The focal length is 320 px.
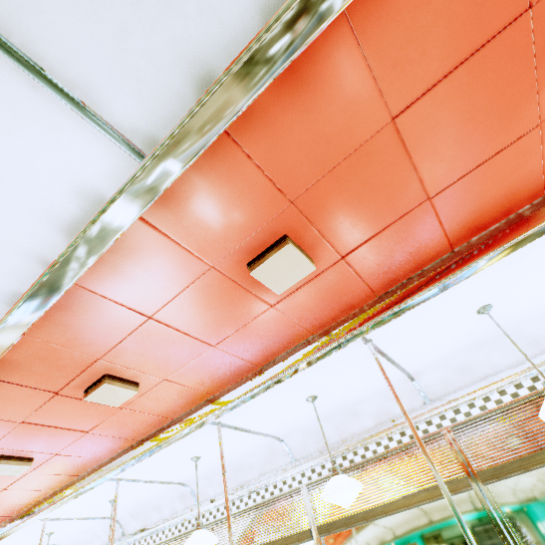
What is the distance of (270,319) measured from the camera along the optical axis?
8.79ft

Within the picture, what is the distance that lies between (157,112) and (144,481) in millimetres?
5146

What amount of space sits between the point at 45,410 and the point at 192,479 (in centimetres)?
305

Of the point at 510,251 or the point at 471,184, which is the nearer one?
the point at 471,184

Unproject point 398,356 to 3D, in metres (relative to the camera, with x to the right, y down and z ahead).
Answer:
(1.33, 0.90, 3.44)

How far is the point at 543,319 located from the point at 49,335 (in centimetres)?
459

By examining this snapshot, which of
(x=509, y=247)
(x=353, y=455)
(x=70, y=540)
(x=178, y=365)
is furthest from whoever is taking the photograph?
(x=70, y=540)

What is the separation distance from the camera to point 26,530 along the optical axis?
508 centimetres

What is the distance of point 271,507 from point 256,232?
167 inches

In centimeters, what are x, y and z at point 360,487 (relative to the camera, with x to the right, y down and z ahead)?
(82, 204, 297)

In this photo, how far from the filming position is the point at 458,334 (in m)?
3.39

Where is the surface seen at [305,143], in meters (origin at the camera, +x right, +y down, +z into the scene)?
(0.17, -0.66, 1.70)

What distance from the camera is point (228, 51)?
1258 millimetres

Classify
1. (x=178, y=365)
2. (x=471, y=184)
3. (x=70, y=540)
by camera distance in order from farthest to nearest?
1. (x=70, y=540)
2. (x=178, y=365)
3. (x=471, y=184)

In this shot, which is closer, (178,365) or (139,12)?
(139,12)

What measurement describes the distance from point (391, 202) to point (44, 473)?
201 inches

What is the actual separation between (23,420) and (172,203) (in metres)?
2.88

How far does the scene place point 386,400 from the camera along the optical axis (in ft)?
13.1

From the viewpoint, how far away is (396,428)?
3.84 metres

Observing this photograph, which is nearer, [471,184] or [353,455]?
[471,184]

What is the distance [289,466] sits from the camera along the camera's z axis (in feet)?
14.3

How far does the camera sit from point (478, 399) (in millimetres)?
3609

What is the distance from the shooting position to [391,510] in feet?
11.6
